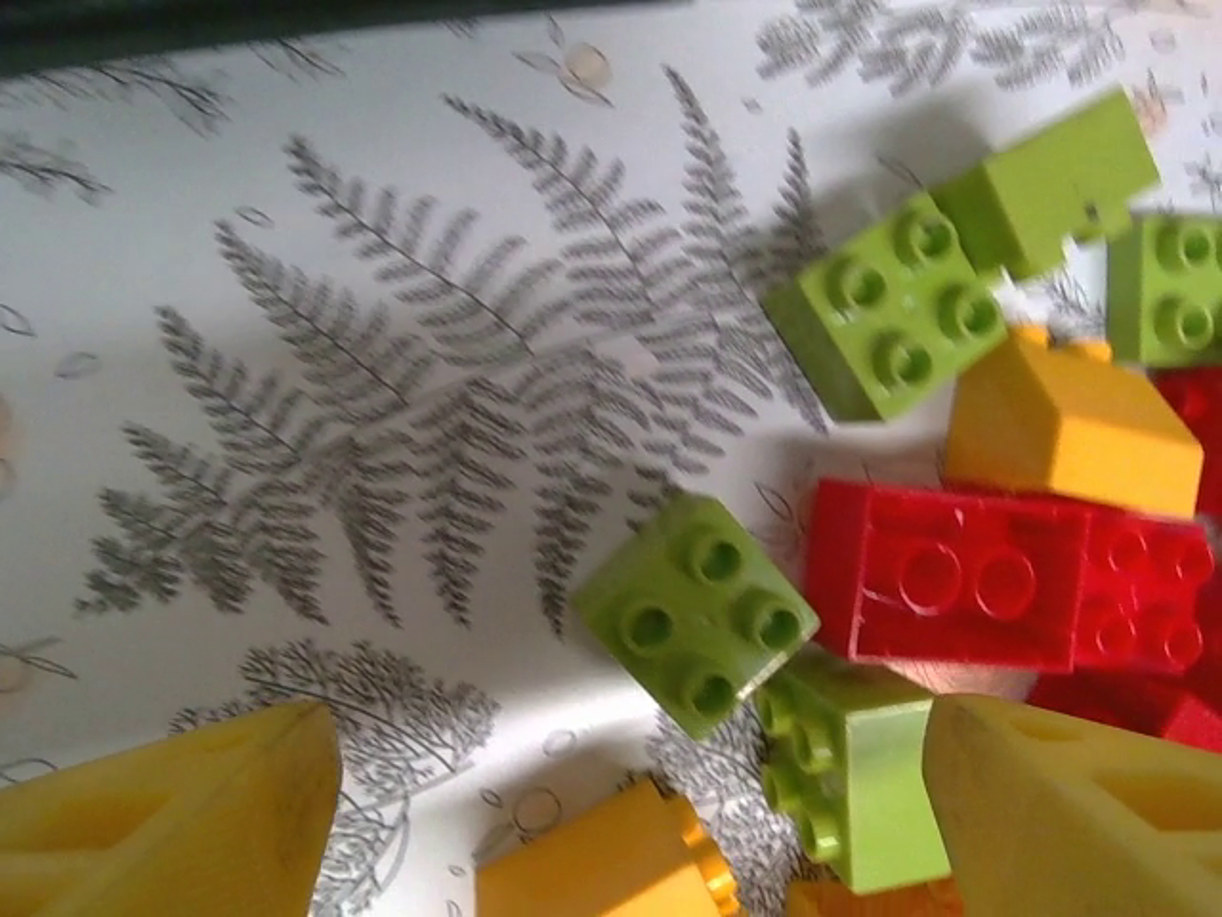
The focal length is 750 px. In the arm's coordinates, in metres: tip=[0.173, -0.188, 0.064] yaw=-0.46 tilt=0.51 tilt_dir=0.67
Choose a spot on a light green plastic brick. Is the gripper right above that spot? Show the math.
Light green plastic brick: at (690, 602)
Where the gripper would land: (568, 638)
Offset right in the image ≈ 0.017 m
Offset up in the image ≈ 0.010 m
Image right, in the arm's axes = (cos(yaw), sin(yaw)) = (cos(-0.46), sin(-0.46)) = (0.896, -0.444)
Image up, in the arm's axes = (-sin(yaw), cos(yaw)) = (0.444, 0.896)
Move = offset right · image right + offset up · image up = 0.017 · (0.896, -0.444) + 0.010 · (0.444, 0.896) = (0.020, 0.001) m
New position = tip + move = (0.173, -0.188) + (0.020, 0.001) = (0.193, -0.187) m
Distance to move = √(0.020² + 0.001²) = 0.02002 m
Lined up (within 0.02 m)? 0.02002 ≥ 0.02, so no
